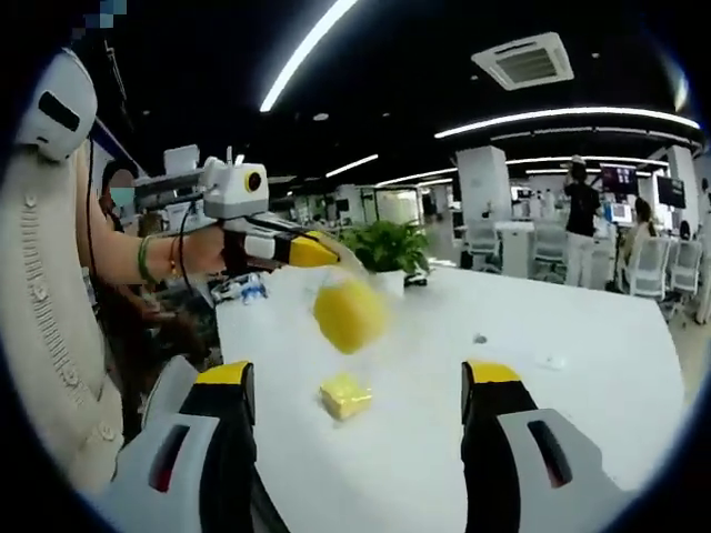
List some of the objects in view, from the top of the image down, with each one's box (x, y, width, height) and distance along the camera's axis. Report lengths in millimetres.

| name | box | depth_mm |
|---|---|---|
| white chair | [465, 219, 36, 54] | 3224 |
| green potted plant | [341, 221, 89, 73] | 854 |
| white chair | [533, 222, 34, 62] | 2280 |
| small dark object | [404, 273, 24, 15] | 1087 |

